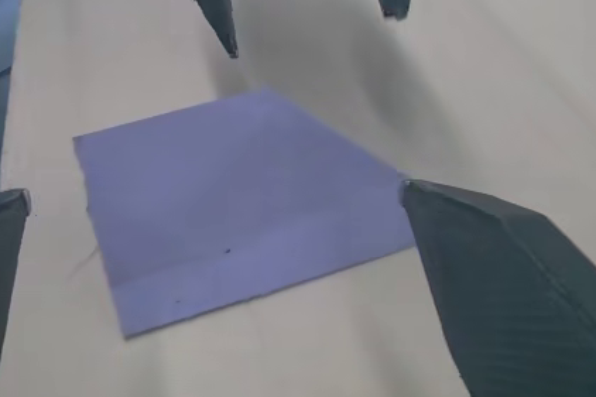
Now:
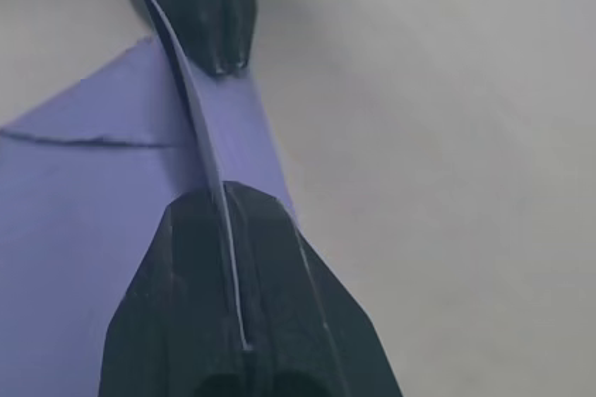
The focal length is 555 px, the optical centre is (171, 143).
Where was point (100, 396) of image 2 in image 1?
on the gripper
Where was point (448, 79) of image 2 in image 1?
out of view
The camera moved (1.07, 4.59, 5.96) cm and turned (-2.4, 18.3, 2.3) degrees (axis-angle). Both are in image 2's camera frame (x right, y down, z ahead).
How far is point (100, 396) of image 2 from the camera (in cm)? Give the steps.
Same point in image 1: it moves with the camera, so can't triangulate
Estimated depth ≈ 6.0 cm
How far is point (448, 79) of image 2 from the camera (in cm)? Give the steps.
Same point in image 1: out of view, so can't triangulate
Estimated depth ≈ 16.9 cm
